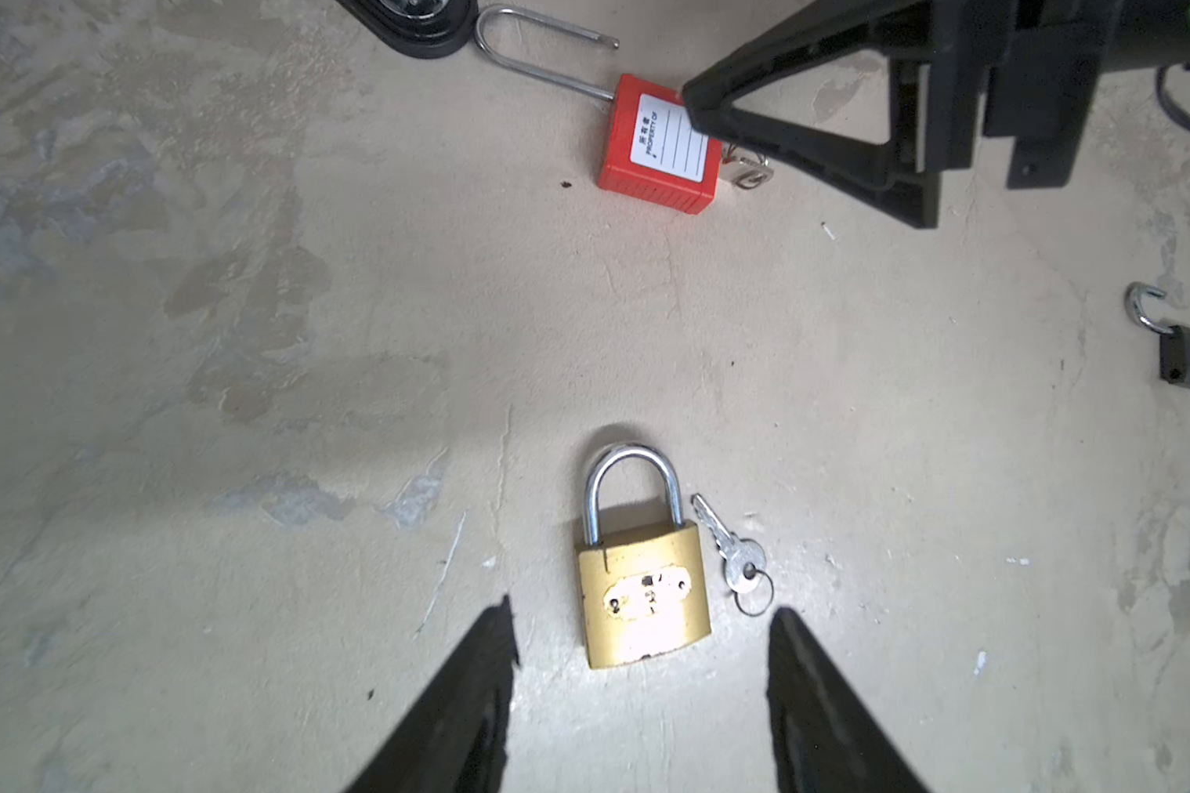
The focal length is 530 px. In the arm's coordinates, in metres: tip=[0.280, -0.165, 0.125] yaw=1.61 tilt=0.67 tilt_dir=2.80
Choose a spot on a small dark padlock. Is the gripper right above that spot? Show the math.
Small dark padlock: pixel (1184, 351)
Spot straight below the gripper: (551, 529)
Error right in the image ≈ 0.352 m
Error up in the image ≈ 0.072 m
Image right, in the arm's axes = (cos(yaw), sin(yaw)) = (cos(1.61), sin(1.61)) = (-0.039, 0.999)
Image up, in the arm's axes = (-sin(yaw), cos(yaw)) = (-0.999, -0.039)
Move = error right × image right + error up × image up = 0.352 × (-0.039, 0.999) + 0.072 × (-0.999, -0.039) = (-0.086, 0.349) m
New position = tip + move = (0.280, -0.165) + (-0.086, 0.349) = (0.194, 0.184) m
Distance to move = √((-0.086)² + 0.349²) = 0.359 m
Lined up (within 0.02 m)? 0.359 ≥ 0.02, so no
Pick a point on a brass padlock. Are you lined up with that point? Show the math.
Brass padlock: pixel (640, 584)
Spot straight below the gripper: (551, 529)
Error right in the image ≈ 0.029 m
Error up in the image ≈ -0.017 m
Image right, in the arm's axes = (cos(yaw), sin(yaw)) = (cos(1.61), sin(1.61)) = (-0.039, 0.999)
Image up, in the arm's axes = (-sin(yaw), cos(yaw)) = (-0.999, -0.039)
Move = error right × image right + error up × image up = 0.029 × (-0.039, 0.999) + (-0.017) × (-0.999, -0.039) = (0.016, 0.030) m
New position = tip + move = (0.280, -0.165) + (0.016, 0.030) = (0.296, -0.135) m
Distance to move = √(0.016² + 0.030²) = 0.034 m
Lined up (within 0.02 m)? 0.034 ≥ 0.02, so no
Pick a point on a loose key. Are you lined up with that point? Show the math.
Loose key: pixel (731, 551)
Spot straight below the gripper: (551, 529)
Error right in the image ≈ 0.075 m
Error up in the image ≈ -0.013 m
Image right, in the arm's axes = (cos(yaw), sin(yaw)) = (cos(1.61), sin(1.61)) = (-0.039, 0.999)
Image up, in the arm's axes = (-sin(yaw), cos(yaw)) = (-0.999, -0.039)
Move = error right × image right + error up × image up = 0.075 × (-0.039, 0.999) + (-0.013) × (-0.999, -0.039) = (0.010, 0.075) m
New position = tip + move = (0.280, -0.165) + (0.010, 0.075) = (0.290, -0.090) m
Distance to move = √(0.010² + 0.075²) = 0.076 m
Lined up (within 0.02 m)? 0.076 ≥ 0.02, so no
